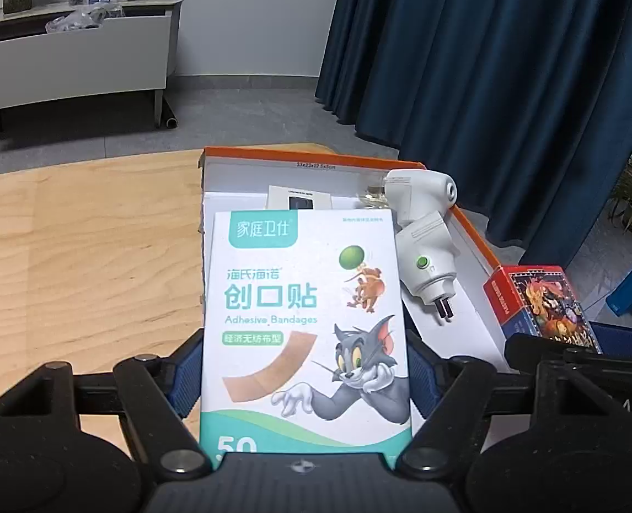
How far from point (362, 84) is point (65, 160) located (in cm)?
112.4

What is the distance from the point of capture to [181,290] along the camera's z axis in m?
0.292

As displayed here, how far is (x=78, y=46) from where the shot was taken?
2.936 ft

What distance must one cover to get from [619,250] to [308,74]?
159.9cm

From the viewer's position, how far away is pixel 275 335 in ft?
0.436

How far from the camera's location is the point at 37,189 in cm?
34.4

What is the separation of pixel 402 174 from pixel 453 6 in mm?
1038

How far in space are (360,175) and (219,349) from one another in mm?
310

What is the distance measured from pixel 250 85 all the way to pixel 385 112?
64.7cm

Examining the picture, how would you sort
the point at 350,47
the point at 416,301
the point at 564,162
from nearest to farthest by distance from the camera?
the point at 416,301
the point at 564,162
the point at 350,47

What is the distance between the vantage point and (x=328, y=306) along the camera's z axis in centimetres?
13.8

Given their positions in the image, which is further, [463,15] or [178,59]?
[178,59]

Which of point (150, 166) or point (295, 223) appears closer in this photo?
point (295, 223)

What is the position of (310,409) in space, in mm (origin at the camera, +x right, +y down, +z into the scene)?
(-1, 48, 123)

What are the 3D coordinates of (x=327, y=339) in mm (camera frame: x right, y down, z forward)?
(4, 27, 133)

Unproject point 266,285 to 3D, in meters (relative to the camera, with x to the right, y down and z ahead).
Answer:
(-0.017, 0.010, 0.140)

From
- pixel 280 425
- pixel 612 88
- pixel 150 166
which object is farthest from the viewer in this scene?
pixel 612 88

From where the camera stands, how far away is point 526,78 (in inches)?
38.35

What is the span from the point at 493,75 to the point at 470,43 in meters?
0.166

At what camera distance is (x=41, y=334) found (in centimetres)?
23.1

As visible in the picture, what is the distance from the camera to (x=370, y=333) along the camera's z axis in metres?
0.134

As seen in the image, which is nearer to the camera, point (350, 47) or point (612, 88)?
point (612, 88)

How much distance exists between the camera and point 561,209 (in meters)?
0.898
